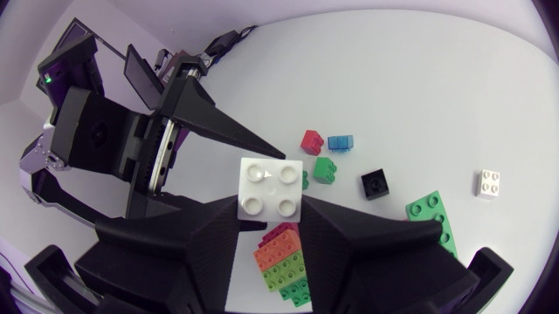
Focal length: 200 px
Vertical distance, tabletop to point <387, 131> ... 0.0 cm
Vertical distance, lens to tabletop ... 27.2 cm
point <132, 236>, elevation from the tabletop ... 25.8 cm
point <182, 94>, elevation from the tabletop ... 24.2 cm
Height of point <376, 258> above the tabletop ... 21.8 cm
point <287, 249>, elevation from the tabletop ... 6.1 cm
